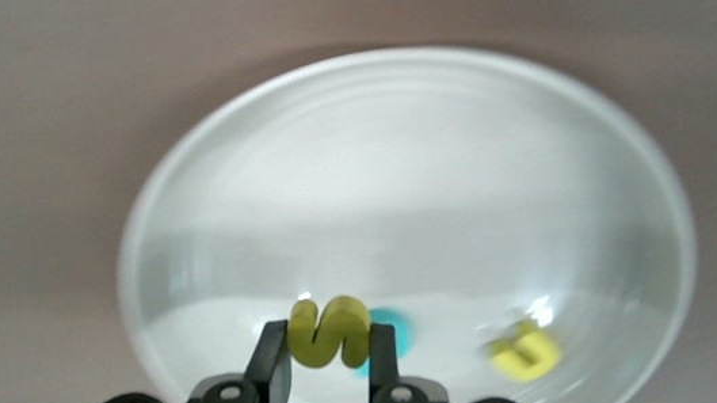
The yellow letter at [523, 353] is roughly 1.0 inches across.
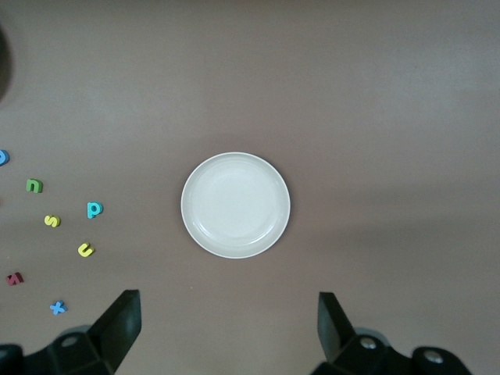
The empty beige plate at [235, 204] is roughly 7.9 inches across.
